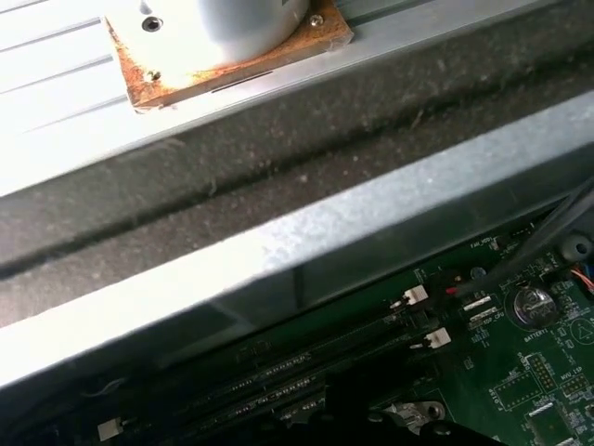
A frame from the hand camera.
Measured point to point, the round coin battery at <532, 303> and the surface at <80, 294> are 20cm apart.
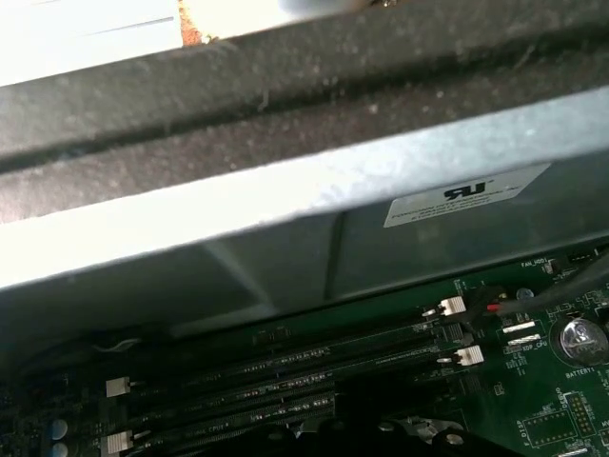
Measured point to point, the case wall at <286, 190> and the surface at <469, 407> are 17cm apart.
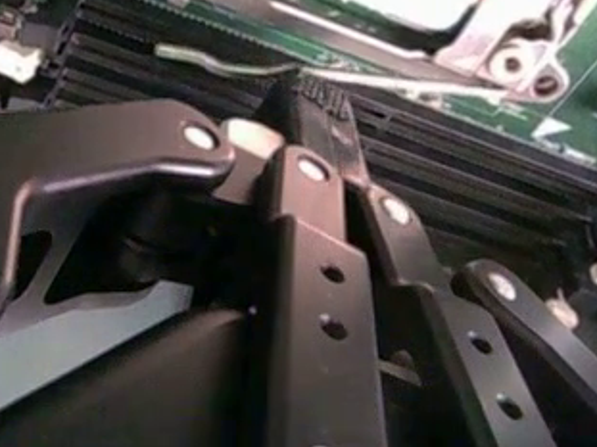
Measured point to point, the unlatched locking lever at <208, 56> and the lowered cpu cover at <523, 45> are 6cm apart.
